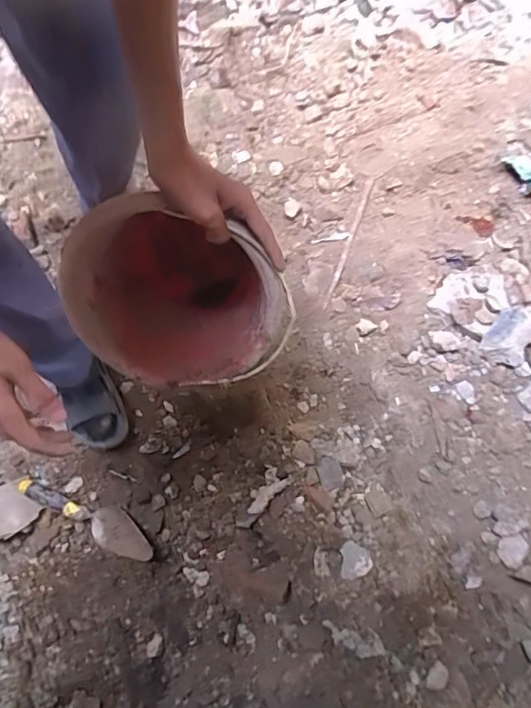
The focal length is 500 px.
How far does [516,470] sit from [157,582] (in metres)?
0.68

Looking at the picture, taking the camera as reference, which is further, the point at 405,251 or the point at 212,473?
the point at 405,251

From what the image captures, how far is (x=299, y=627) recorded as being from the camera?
800 mm

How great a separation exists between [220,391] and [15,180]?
2.113ft

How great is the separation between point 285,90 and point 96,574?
114.1 cm

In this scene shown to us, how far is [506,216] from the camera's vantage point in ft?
3.47

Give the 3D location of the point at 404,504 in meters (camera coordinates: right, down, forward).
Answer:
(0.245, 0.269, 0.884)

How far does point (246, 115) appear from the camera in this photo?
1.22 m

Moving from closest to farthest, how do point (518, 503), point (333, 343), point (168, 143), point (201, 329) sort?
point (168, 143) < point (201, 329) < point (518, 503) < point (333, 343)

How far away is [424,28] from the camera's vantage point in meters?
1.27

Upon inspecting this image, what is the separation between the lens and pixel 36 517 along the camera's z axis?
0.85 m

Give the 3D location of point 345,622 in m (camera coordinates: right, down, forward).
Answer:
(0.129, 0.433, 0.782)

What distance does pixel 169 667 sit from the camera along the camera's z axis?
83.6 centimetres

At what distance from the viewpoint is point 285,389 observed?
0.98 metres

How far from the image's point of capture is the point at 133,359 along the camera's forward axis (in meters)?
0.64

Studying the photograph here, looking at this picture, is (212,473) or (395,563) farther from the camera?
(212,473)

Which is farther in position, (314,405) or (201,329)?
(314,405)

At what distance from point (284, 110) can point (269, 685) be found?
119.8cm

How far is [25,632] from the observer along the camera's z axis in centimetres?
78.9

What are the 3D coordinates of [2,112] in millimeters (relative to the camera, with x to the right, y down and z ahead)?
(-579, -526, 1126)

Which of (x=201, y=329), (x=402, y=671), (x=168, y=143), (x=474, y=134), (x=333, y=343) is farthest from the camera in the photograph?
(x=474, y=134)

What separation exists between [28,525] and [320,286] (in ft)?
2.35

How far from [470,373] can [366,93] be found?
70.8cm
